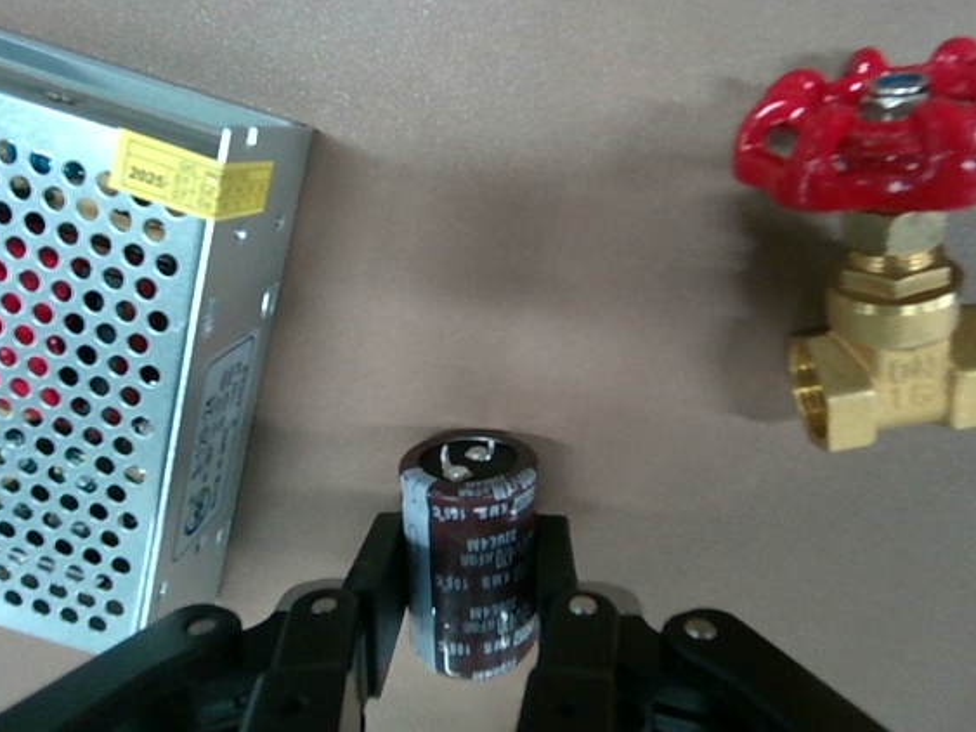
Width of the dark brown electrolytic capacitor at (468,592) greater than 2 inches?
no
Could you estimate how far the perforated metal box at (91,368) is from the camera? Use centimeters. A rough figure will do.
about 12 centimeters
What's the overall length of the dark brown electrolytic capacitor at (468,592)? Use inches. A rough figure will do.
about 2 inches
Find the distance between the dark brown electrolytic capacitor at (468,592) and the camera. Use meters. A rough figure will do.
about 0.14 meters
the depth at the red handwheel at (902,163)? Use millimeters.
about 97 millimeters
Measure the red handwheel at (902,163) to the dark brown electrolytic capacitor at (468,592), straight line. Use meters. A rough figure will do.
about 0.11 meters
